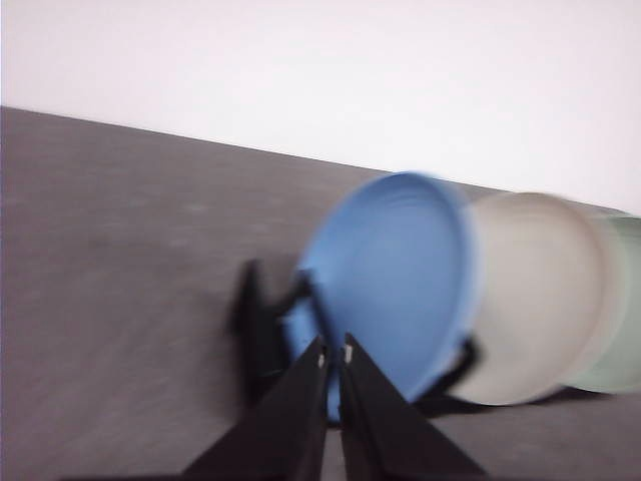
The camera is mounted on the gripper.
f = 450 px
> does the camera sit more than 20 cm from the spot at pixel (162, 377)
Yep.
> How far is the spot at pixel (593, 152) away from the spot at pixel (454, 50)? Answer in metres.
~0.407 m.
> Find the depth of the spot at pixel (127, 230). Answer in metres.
~0.496 m.
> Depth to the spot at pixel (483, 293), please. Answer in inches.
~18.4 in.
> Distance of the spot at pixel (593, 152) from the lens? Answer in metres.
~0.924 m.
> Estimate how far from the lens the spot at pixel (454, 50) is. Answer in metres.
~0.726 m.
